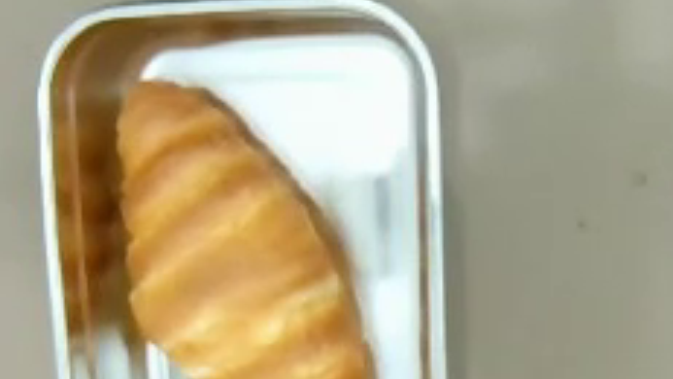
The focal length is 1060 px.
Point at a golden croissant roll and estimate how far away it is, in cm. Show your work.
Location: (240, 290)
Opposite edges: (164, 347), (313, 207)
Apparent size = sqrt((313 - 164)^2 + (347 - 207)^2) = 204 px
Real size ≈ 6.8 cm
Distance = focal length * real size / apparent size = 1060 * 6.8 / 204 = 35.3 cm
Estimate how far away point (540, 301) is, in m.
0.370
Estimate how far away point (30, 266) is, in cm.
38.1
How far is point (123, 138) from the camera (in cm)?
34.4
